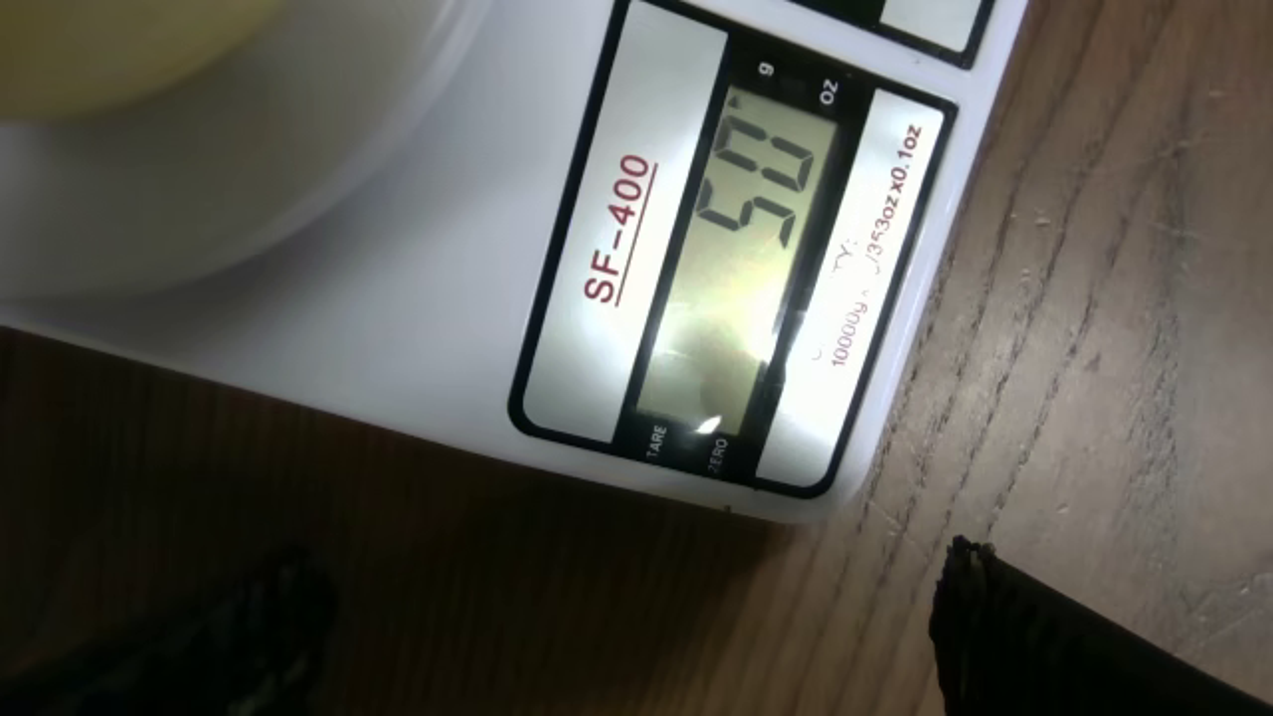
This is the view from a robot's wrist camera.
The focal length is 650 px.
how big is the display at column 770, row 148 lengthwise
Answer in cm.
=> 5
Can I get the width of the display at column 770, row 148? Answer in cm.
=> 2
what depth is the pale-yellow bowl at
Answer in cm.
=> 7
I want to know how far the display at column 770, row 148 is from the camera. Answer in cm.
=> 10
